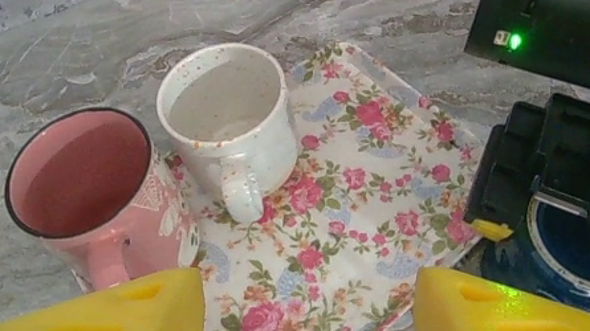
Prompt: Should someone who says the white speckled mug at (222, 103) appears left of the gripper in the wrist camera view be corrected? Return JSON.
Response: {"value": "no"}

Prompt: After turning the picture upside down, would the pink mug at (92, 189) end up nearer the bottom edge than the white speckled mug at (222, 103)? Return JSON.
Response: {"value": "no"}

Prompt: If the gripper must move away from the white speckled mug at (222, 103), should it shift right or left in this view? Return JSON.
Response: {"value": "right"}

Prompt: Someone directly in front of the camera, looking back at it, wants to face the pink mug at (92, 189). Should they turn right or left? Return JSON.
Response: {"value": "right"}

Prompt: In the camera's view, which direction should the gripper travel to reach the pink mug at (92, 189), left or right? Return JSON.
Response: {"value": "left"}

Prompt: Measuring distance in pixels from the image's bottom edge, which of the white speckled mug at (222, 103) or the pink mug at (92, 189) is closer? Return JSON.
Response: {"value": "the pink mug"}

